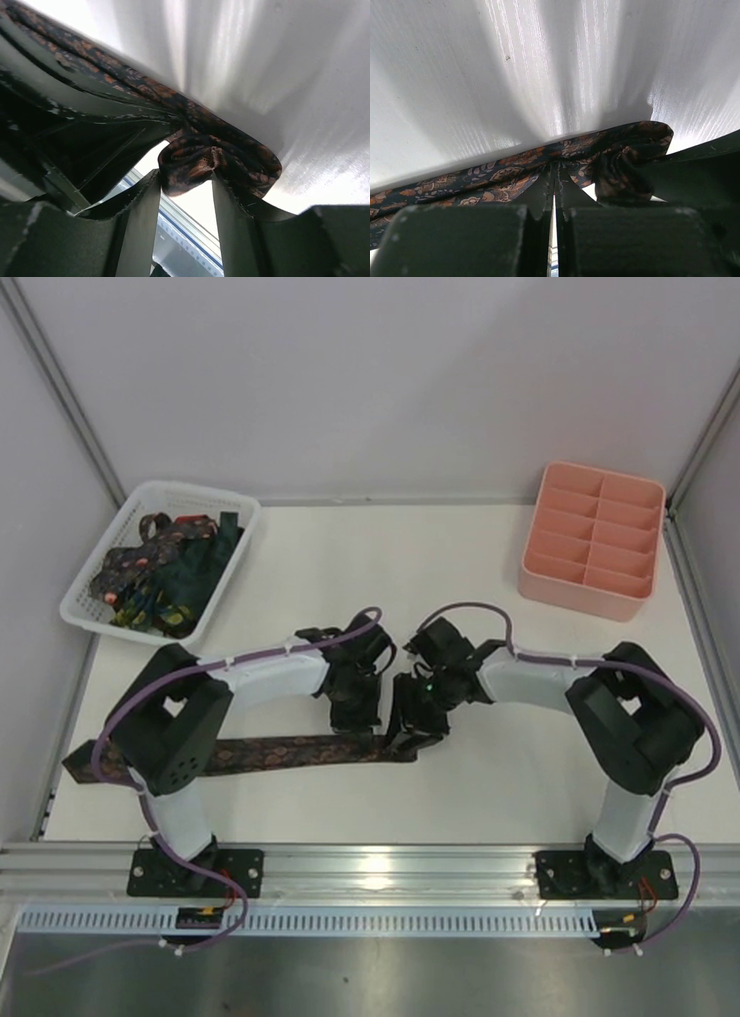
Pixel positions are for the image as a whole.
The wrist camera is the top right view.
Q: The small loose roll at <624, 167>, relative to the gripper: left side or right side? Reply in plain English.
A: Should be right.
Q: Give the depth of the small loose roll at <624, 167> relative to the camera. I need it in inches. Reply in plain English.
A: Somewhere near 5.5 inches.
